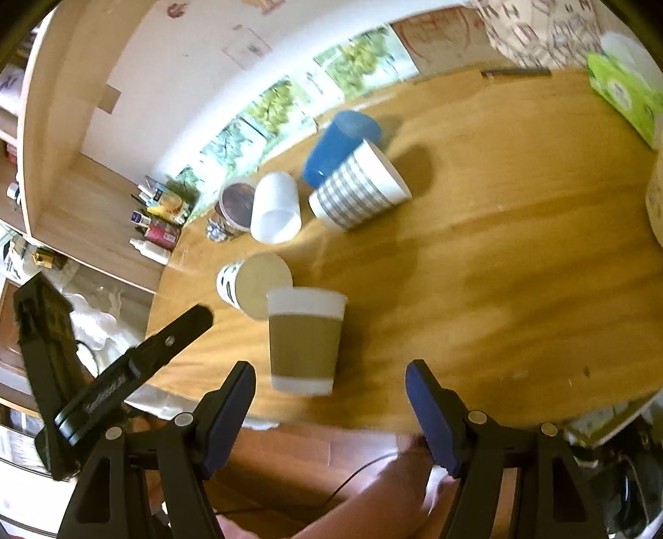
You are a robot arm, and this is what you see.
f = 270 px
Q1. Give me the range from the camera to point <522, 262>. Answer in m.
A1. Roughly 0.171 metres from the viewpoint.

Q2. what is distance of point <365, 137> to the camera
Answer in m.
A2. Point <365, 137> sits about 0.288 metres away.

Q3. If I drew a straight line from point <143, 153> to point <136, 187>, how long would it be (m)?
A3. It's about 0.145 metres.

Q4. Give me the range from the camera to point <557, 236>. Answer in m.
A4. Point <557, 236> sits about 0.158 metres away.

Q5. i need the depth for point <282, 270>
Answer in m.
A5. Estimated at 0.294 metres.

